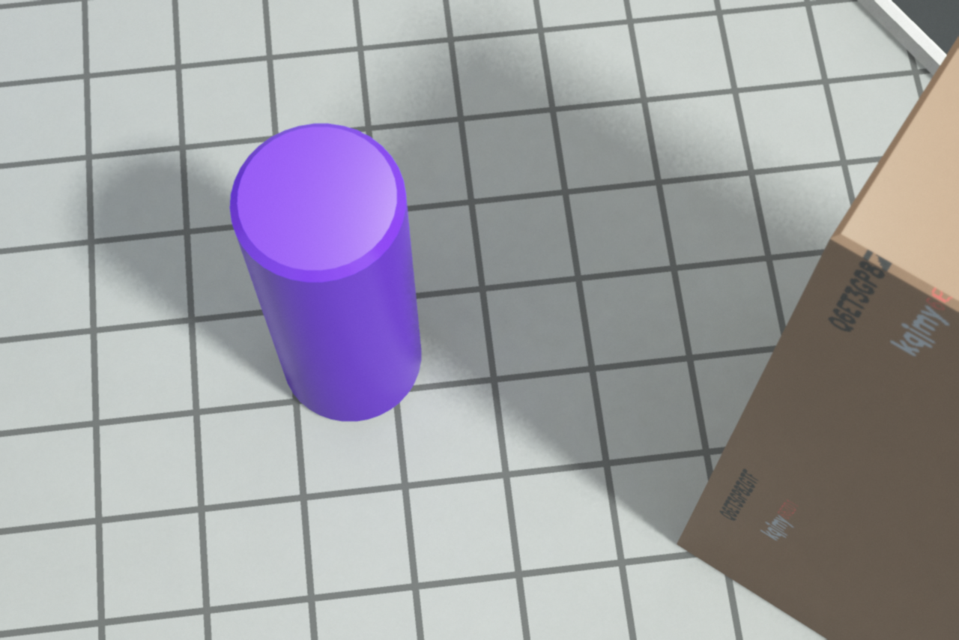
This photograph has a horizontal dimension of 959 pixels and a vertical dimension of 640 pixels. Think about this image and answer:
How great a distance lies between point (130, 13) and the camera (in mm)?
363

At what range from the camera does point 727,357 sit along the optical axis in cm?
33.2

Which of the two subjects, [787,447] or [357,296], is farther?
[357,296]

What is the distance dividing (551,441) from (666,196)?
63 millimetres

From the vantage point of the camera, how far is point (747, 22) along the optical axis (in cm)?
36.2

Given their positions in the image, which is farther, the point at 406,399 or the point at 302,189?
the point at 406,399

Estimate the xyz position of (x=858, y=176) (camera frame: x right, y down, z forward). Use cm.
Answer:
(8.5, -3.2, 34.8)

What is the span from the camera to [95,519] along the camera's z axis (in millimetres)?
319

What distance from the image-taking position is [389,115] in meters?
0.353

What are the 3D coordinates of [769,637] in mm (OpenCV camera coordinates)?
(58, 63, 310)

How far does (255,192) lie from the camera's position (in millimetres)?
260

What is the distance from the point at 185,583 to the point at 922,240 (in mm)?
186

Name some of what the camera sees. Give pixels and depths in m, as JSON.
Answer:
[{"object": "cylinder", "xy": [332, 267], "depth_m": 0.255}]

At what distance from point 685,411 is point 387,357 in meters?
0.068

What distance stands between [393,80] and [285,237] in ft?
0.357

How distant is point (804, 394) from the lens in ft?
0.714

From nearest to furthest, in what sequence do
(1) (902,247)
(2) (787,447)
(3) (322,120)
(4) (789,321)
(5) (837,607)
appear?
(1) (902,247)
(4) (789,321)
(2) (787,447)
(5) (837,607)
(3) (322,120)

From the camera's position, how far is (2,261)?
1.116 ft
